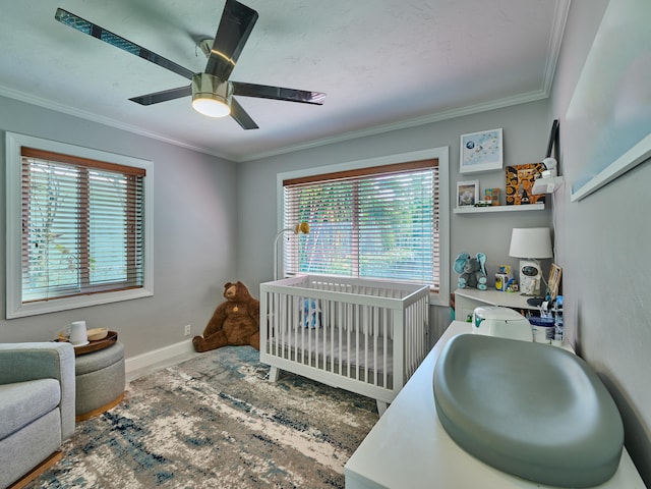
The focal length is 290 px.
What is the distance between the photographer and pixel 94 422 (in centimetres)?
196

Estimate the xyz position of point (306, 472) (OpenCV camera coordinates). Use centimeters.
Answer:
(-10, 121, 153)

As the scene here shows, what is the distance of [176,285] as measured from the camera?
10.4ft

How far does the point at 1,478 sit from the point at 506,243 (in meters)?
3.26

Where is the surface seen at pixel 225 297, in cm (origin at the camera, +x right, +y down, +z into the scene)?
(-120, 64, 345)

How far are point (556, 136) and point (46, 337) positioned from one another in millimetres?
3908

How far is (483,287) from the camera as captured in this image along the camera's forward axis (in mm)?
2219

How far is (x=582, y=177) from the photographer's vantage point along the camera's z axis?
1.01 metres

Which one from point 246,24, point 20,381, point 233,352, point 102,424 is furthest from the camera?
point 233,352

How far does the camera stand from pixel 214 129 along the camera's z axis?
2.85 meters

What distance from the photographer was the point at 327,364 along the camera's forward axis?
2.18 metres

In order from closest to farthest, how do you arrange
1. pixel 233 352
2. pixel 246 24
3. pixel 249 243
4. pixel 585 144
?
pixel 585 144, pixel 246 24, pixel 233 352, pixel 249 243

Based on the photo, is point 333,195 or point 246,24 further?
point 333,195

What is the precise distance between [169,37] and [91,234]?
193 centimetres

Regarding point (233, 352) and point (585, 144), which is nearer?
point (585, 144)

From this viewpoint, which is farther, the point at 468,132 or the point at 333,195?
the point at 333,195

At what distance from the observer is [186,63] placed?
1793 mm

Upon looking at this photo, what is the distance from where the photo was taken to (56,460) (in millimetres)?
1609

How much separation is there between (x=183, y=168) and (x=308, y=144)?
1446mm

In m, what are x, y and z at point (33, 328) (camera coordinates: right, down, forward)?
(-2.29, 0.66, 2.25)

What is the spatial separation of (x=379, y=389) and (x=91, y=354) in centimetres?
209

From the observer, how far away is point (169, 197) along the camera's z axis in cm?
311

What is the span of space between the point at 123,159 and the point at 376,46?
8.22ft
